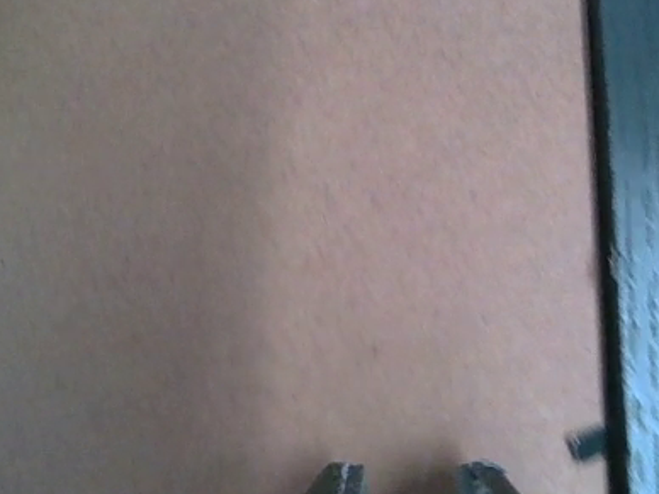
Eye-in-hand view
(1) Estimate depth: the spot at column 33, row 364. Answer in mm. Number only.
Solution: 115
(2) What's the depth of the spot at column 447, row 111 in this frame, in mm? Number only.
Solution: 114
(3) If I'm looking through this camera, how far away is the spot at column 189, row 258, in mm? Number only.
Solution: 117
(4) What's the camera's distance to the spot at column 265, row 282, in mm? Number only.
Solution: 115
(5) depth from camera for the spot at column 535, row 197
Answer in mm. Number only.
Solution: 109
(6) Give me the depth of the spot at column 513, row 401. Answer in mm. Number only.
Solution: 104
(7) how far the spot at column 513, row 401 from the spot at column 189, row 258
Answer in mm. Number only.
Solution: 59
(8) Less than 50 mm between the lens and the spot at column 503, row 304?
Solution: No.
